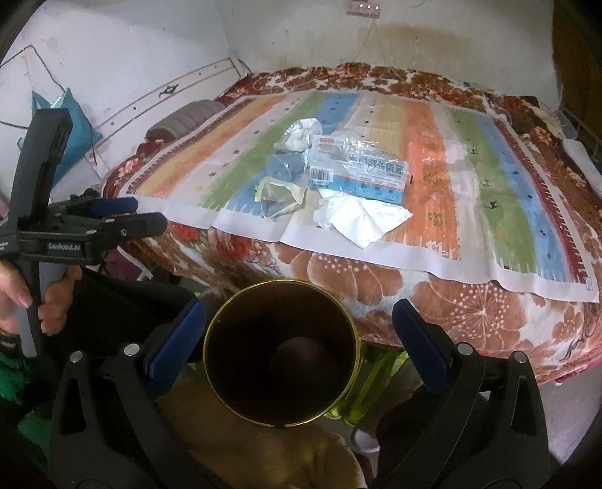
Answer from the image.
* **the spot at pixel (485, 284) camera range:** 10.1 in
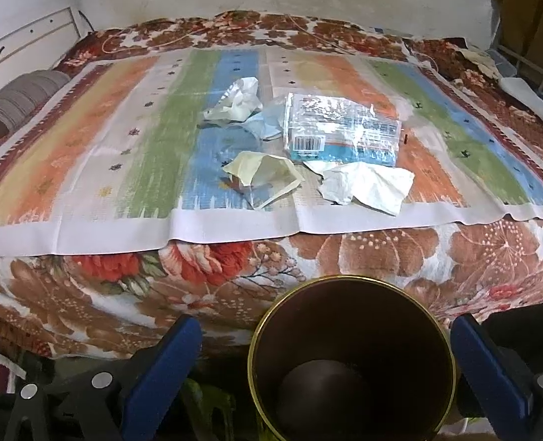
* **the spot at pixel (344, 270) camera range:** 15.1 in
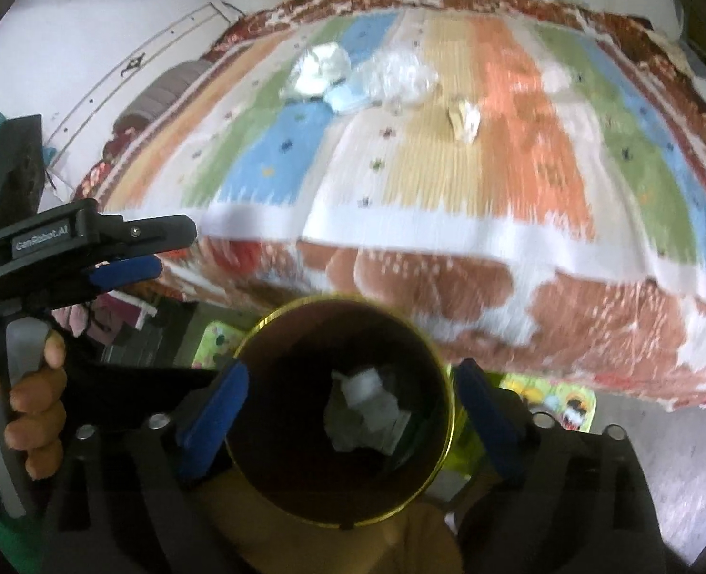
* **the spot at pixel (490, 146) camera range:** 10.7 in
